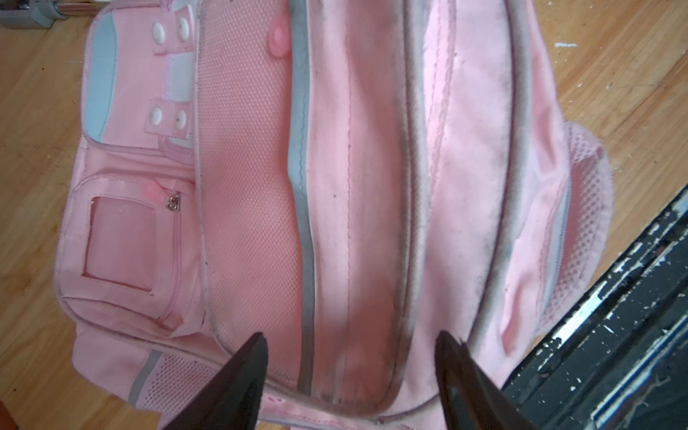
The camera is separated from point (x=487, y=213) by 0.091 m.
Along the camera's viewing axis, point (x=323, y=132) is 0.096 m out.
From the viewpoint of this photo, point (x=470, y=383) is 0.069 m away.
